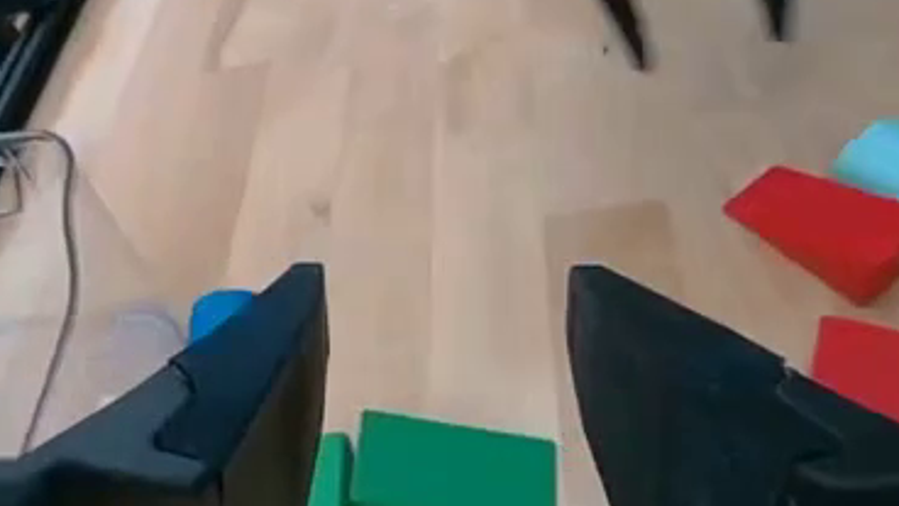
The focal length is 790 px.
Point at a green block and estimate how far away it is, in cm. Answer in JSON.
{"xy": [443, 475], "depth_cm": 25.3}
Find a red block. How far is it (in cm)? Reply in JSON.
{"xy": [853, 233], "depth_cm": 26.0}
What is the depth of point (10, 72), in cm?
47.8
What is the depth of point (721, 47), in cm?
35.3
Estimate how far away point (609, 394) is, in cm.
9.1
